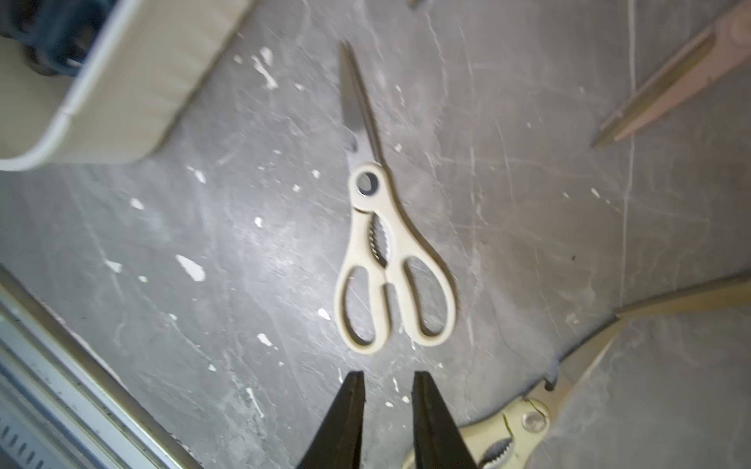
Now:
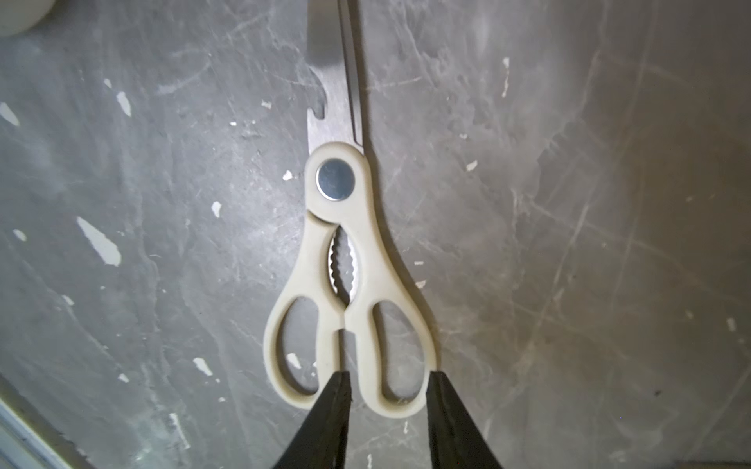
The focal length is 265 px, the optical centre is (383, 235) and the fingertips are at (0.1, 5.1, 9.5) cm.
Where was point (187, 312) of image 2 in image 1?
[249, 299]
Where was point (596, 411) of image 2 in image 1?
[539, 286]
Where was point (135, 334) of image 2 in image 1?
[217, 329]
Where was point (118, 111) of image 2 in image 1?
[197, 182]
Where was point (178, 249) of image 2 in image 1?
[239, 256]
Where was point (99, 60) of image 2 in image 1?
[185, 157]
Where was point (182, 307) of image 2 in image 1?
[246, 297]
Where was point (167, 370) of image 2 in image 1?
[241, 351]
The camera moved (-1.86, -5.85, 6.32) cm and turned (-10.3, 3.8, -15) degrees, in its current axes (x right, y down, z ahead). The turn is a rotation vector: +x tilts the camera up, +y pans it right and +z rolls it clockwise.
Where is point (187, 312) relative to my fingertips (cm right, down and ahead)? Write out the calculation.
Match in image 1: (249, 299)
Lens distortion: small
Corrected for the turn = (249, 299) rotated by (10.3, -3.8, 15) degrees = (222, 213)
Parallax in y = 213 - 312 = -99 px
Pixels from centre = 213 - 235 = -22 px
Depth = (focal length * move down - pixels from centre * move ahead) / parallax = (265 * (-5.85) - (-22) * 6.32) / (-99) = (-1550.25 - (-139.04)) / (-99) = -1411.21 / (-99) = 14.3 cm
Right of the camera ≈ -10.7 cm
Down from the camera ≈ 3.8 cm
Offset = (right, down, depth) - fingertips = (-10.7, 3.8, 14.3) - (0.1, 5.1, 9.5) = (-10.8, -1.3, 4.8) cm
Is that point where the fingertips would close? no
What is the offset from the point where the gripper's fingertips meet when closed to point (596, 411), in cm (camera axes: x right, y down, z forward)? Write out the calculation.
Match in image 1: (539, 286)
Lens distortion: small
Corrected for the turn = (539, 286) rotated by (10.3, -3.8, 15) degrees = (501, 271)
Parallax in y = 271 - 411 = -140 px
Pixels from centre = 271 - 235 = 36 px
Depth = (focal length * move down - pixels from centre * move ahead) / parallax = (265 * (-5.85) - 36 * 6.32) / (-140) = (-1550.25 - 227.52) / (-140) = -1777.77 / (-140) = 12.7 cm
Right of the camera ≈ 10.3 cm
Down from the camera ≈ 7.9 cm
Offset = (right, down, depth) - fingertips = (10.3, 7.9, 12.7) - (0.1, 5.1, 9.5) = (10.2, 2.8, 3.2) cm
Is that point where the fingertips would close? no
